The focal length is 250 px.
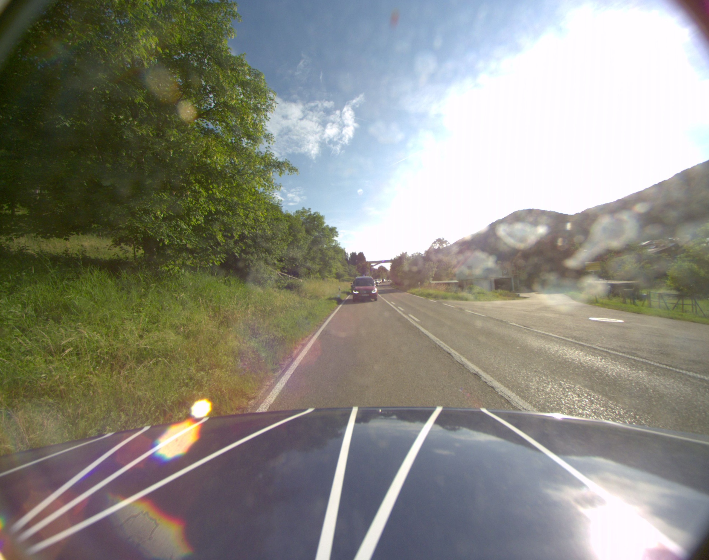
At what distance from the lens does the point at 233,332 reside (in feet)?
21.9

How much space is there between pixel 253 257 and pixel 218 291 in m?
3.97

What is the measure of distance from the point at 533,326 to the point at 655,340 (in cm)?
253

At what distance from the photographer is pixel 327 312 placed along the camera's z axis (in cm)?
1221

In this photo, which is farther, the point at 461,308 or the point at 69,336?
the point at 461,308

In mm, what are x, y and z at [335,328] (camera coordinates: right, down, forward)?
(-702, 1591, 8623)

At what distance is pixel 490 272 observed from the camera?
48.2m

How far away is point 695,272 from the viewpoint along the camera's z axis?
25102 mm

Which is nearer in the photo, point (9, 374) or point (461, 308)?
point (9, 374)

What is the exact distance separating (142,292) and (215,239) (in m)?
6.07

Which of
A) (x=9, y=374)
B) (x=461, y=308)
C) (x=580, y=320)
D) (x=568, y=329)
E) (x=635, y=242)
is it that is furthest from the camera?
(x=635, y=242)

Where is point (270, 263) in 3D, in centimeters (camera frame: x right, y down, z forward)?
(-539, -123, 1565)

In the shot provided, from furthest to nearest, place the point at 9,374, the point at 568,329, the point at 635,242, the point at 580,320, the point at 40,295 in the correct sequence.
the point at 635,242
the point at 580,320
the point at 568,329
the point at 40,295
the point at 9,374

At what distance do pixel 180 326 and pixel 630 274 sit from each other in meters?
60.7

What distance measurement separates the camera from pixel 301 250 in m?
29.8

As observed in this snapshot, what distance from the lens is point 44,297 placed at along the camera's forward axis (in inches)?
183

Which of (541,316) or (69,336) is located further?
(541,316)

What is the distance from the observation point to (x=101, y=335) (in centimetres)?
477

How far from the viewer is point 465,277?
164 feet

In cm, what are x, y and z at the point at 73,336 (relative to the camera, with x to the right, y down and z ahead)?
(-486, 92, 429)

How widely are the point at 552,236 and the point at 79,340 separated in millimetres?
58172

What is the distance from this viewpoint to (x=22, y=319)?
4154mm

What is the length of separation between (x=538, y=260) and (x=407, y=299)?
3974 cm
